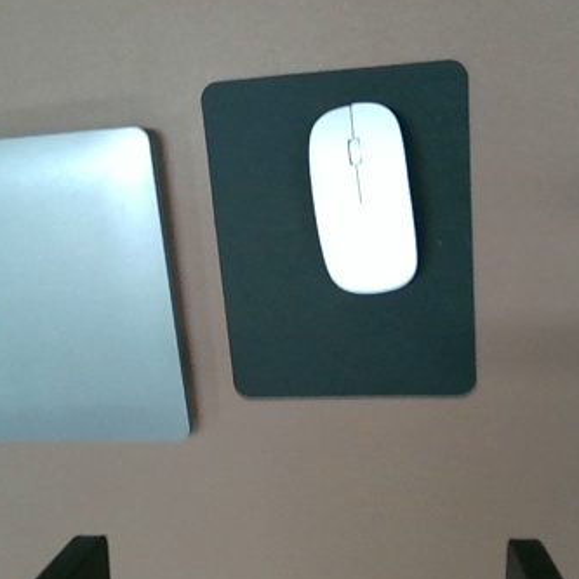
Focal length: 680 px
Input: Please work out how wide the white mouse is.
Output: 56 mm
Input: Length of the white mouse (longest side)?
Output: 112 mm
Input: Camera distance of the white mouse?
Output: 392 mm
